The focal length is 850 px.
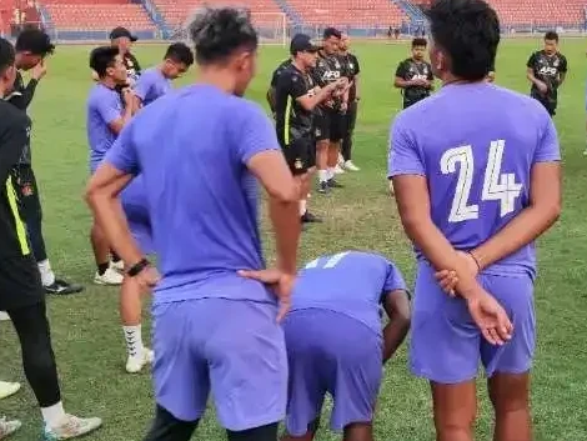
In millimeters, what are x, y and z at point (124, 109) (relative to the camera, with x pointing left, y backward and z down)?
(1279, -6587, -856)

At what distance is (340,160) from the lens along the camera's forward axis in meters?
11.8

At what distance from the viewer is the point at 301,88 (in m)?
8.82

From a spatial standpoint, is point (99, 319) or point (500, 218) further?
point (99, 319)

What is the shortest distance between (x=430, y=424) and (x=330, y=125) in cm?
631

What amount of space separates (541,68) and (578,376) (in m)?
7.37

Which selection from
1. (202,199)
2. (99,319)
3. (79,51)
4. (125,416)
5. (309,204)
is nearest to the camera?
(202,199)

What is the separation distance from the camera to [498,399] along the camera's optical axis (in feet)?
10.4

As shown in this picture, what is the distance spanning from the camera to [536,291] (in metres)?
6.41

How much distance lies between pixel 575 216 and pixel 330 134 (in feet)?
10.5

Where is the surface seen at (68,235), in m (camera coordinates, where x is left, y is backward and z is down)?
(2.19, -8.64, 0.13)

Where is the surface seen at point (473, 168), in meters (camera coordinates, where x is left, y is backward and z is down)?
(-0.62, -2.86, -0.18)

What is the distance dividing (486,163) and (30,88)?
4651 mm

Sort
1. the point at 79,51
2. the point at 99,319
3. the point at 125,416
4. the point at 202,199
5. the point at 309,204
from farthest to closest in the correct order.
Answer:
the point at 79,51, the point at 309,204, the point at 99,319, the point at 125,416, the point at 202,199

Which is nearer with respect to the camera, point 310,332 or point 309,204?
point 310,332

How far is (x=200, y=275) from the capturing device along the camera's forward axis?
9.40 feet

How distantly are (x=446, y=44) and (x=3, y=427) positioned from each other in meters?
3.09

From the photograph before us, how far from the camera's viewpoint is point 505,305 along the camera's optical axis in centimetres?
297

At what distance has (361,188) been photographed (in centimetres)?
1054

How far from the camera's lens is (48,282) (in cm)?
696

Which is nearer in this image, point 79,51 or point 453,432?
point 453,432

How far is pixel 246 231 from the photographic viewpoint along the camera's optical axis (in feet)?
9.45

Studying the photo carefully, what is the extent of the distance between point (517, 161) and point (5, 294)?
8.49 feet
